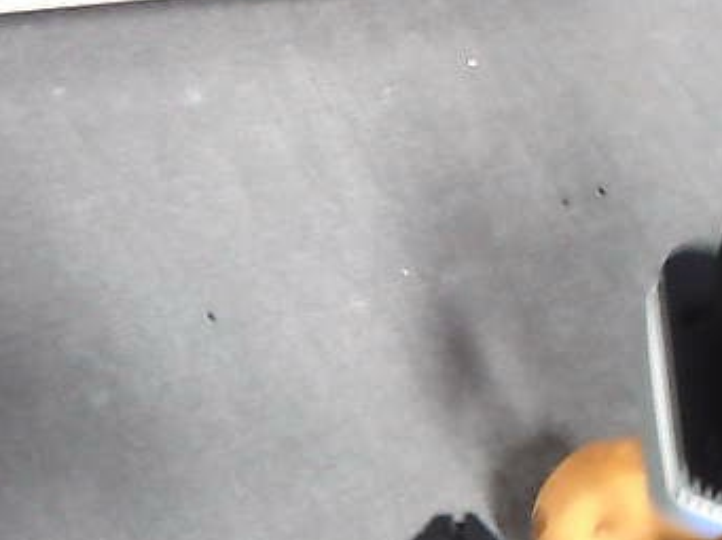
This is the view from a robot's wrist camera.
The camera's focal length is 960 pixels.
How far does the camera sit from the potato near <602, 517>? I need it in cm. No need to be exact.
35
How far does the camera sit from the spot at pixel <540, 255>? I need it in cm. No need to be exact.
46
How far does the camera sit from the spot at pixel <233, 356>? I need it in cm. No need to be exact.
40
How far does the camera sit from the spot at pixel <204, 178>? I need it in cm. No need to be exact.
43
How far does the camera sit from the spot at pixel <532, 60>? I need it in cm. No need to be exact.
52
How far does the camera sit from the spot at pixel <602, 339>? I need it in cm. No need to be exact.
45
